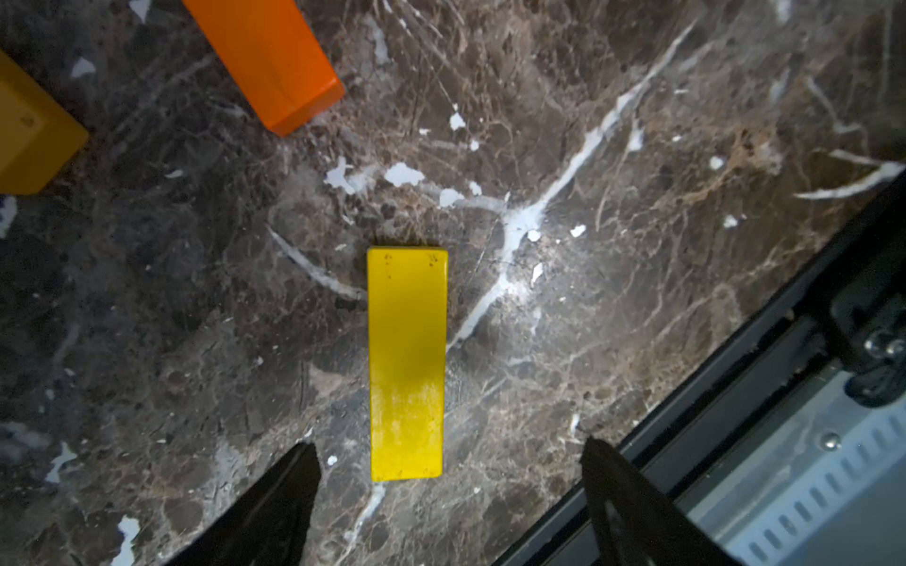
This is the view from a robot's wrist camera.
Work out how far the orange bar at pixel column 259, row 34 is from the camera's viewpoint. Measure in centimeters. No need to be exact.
The orange bar at pixel column 259, row 34 sits about 10 centimeters away.
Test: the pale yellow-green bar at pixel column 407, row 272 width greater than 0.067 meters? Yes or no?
No.
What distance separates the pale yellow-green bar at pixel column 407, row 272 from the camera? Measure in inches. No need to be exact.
Roughly 5 inches from the viewpoint.
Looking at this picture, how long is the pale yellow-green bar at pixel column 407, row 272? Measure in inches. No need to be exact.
Approximately 4 inches.
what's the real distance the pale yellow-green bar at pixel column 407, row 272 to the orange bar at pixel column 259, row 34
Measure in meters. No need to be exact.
~0.08 meters
